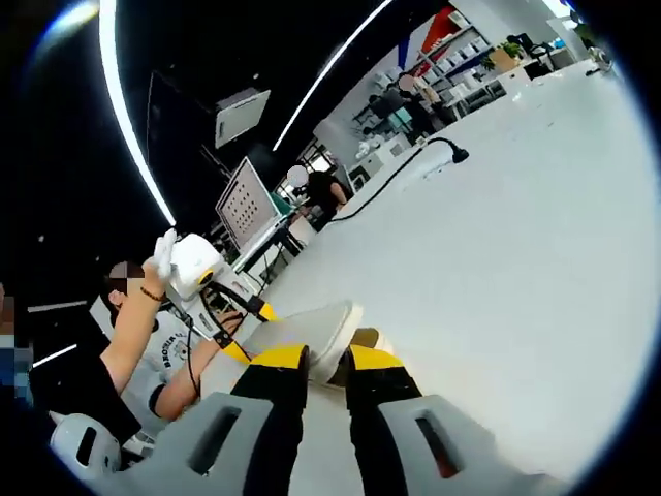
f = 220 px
Operator: Depth estimate for pixel (263, 94), please. Answer in inches. Reply in plain English.
Robot: Roughly 100.8 inches.
Operator: Depth estimate for pixel (319, 250), please. Answer in inches. Reply in plain English.
Robot: Roughly 18.6 inches.
Operator: Depth estimate for pixel (420, 194), please. Answer in inches. Reply in plain English.
Robot: Roughly 11.9 inches.
Operator: Depth estimate for pixel (285, 371), please. Answer in inches. Reply in plain English.
Robot: Roughly 3.1 inches.
Operator: Depth estimate for pixel (376, 253), please. Answer in inches. Reply in plain English.
Robot: Roughly 10.1 inches.
